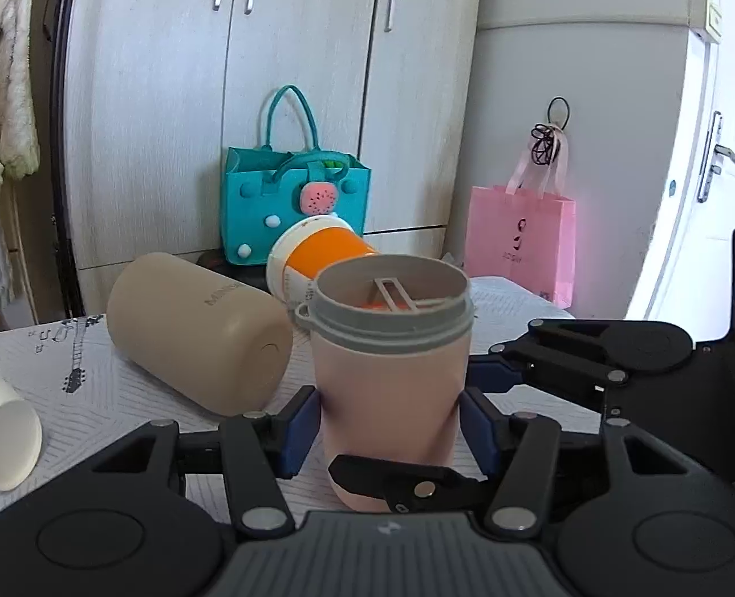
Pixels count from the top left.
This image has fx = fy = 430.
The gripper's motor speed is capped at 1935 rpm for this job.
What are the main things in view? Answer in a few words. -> Cups, a tan bottle, bags, cabinets, gripper
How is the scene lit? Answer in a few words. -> Bright light from the right
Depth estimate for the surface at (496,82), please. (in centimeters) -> 105.4 cm from the camera.
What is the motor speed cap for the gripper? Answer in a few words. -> 1935 rpm
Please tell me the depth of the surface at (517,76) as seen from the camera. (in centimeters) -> Looks like 98.5 cm.
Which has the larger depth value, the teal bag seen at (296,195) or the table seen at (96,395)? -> The teal bag.
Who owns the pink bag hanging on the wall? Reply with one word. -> Unknown
